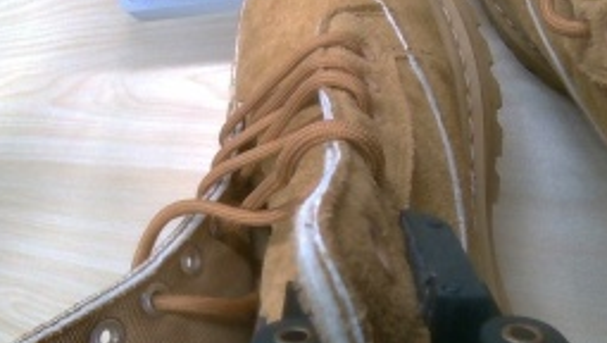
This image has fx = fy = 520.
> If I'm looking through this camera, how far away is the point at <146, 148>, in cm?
about 40cm
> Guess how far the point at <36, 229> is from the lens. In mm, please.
about 451mm
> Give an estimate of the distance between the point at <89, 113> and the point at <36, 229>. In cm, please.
about 11cm
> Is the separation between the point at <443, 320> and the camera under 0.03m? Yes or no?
no
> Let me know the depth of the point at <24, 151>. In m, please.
about 0.48m
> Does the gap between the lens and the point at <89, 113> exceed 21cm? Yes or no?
yes
